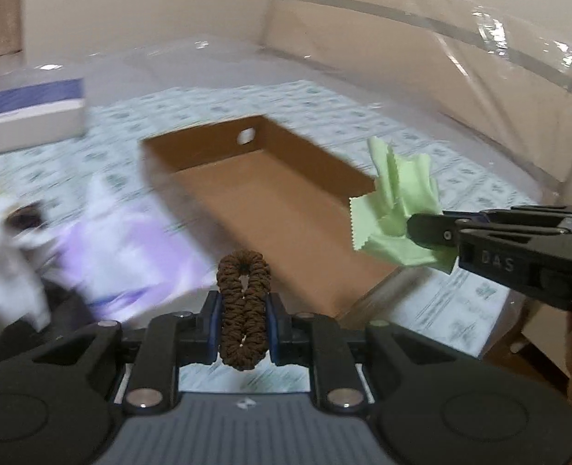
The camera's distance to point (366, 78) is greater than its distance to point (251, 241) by 937 millimeters.
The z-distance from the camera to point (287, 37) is 1549 millimeters.
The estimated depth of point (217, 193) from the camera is 445 millimeters.
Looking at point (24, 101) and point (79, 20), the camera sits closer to point (24, 101).
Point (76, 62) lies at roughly 976 millimeters from the camera.
